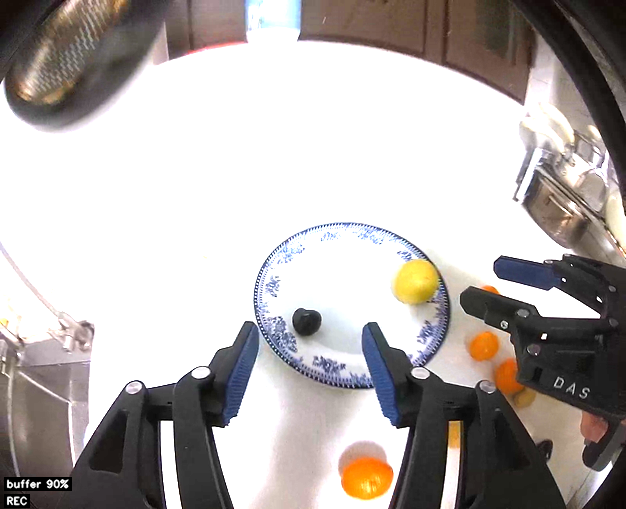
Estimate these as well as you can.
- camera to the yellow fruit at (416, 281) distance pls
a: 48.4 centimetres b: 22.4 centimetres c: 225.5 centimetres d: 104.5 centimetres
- b
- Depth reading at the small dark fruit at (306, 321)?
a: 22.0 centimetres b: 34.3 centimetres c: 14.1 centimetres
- a
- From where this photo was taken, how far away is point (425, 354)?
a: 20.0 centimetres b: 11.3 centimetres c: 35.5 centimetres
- a
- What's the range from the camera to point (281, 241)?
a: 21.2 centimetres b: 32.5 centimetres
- b
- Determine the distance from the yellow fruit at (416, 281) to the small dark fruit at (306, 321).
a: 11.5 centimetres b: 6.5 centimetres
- a
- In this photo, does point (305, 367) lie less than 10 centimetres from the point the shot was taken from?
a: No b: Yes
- a
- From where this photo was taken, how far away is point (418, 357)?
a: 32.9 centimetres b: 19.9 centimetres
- b
